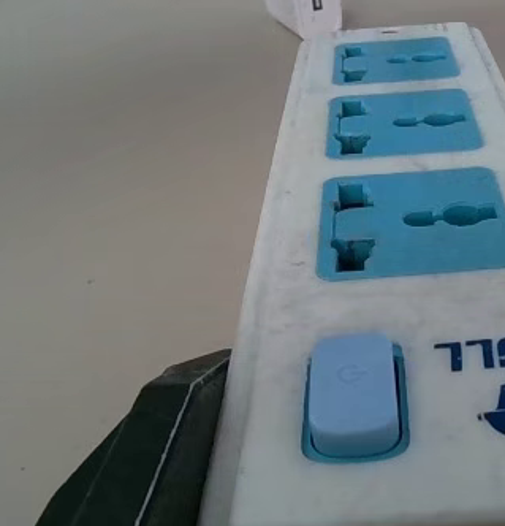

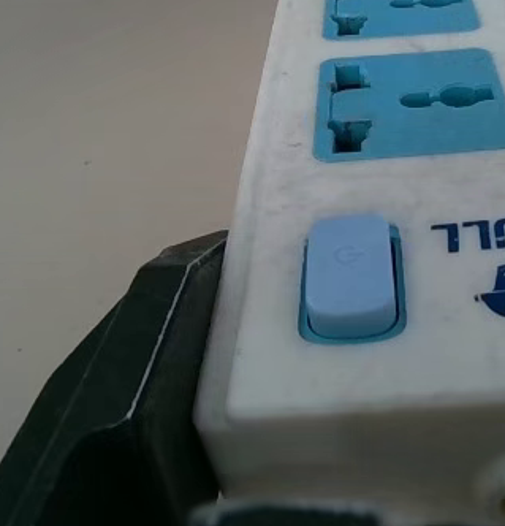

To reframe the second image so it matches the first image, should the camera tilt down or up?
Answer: up
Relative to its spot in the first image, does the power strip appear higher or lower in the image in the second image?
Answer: higher
